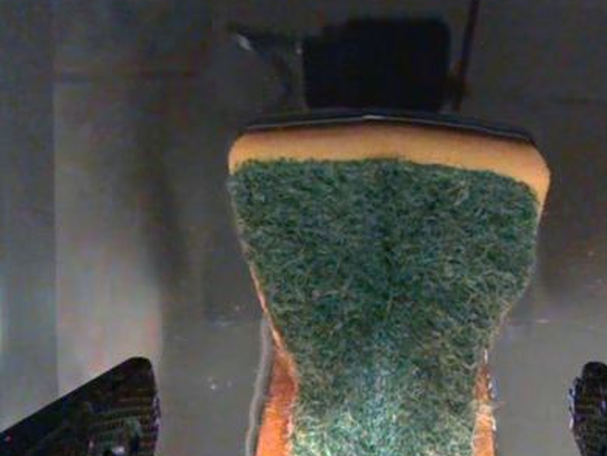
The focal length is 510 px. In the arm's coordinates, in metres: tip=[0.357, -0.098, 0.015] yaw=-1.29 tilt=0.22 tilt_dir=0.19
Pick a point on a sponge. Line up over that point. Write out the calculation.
Sponge: pixel (387, 208)
Where the gripper would land: (360, 387)
Offset right in the picture ≈ 0.004 m
Offset up in the picture ≈ 0.036 m
Picture right, in the arm's axes = (cos(yaw), sin(yaw)) = (cos(-1.29), sin(-1.29)) = (0.277, -0.961)
Picture up, in the arm's axes = (-sin(yaw), cos(yaw)) = (0.961, 0.277)
Move = offset right · picture right + offset up · picture up = 0.004 · (0.277, -0.961) + 0.036 · (0.961, 0.277) = (0.036, 0.006) m
New position = tip + move = (0.357, -0.098) + (0.036, 0.006) = (0.393, -0.092) m
Distance to move = √(0.036² + 0.006²) = 0.036 m
Already lined up (within 0.02 m)? 0.036 ≥ 0.02, so no
